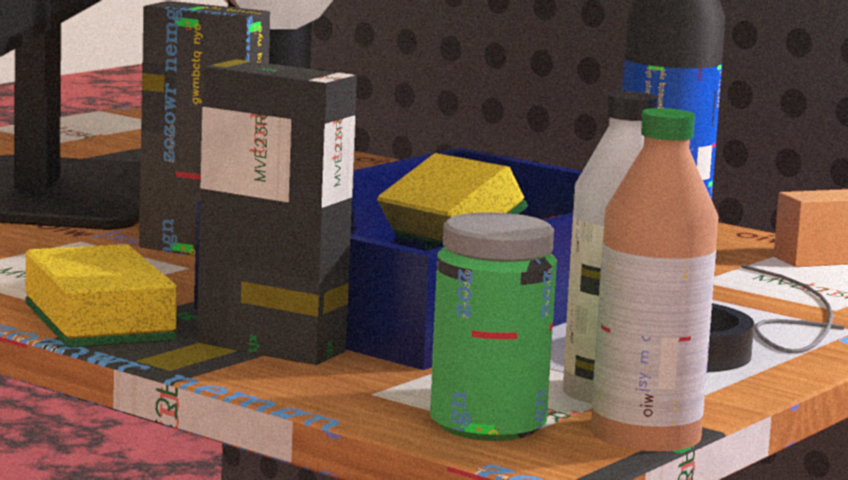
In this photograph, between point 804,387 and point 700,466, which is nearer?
point 700,466

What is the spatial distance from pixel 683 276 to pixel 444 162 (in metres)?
0.38

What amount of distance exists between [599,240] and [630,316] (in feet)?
0.28

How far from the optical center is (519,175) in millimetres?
1738

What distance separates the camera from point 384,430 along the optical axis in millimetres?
1328

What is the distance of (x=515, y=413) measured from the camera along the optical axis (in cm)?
131.1

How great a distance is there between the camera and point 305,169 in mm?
1423

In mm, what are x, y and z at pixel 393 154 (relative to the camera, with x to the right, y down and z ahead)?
(-31, -87, 2322)

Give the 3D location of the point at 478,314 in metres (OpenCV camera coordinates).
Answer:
(0.031, 0.042, 1.295)

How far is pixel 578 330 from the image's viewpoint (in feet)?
4.57

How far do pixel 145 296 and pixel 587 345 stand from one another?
294 mm

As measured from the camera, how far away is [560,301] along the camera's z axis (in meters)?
1.56

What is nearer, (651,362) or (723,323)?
(651,362)

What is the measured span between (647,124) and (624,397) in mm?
158

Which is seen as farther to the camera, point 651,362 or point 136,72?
point 136,72

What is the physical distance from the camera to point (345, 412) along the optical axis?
4.453 feet

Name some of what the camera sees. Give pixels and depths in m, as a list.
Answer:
- bottle (655, 295): 1.292 m

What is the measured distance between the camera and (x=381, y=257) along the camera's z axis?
145.6 centimetres
